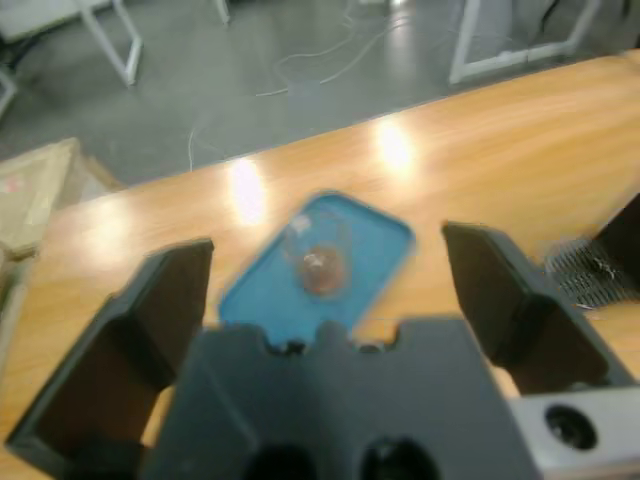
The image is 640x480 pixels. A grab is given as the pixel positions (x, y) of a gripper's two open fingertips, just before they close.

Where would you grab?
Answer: [[289, 279], [356, 262]]

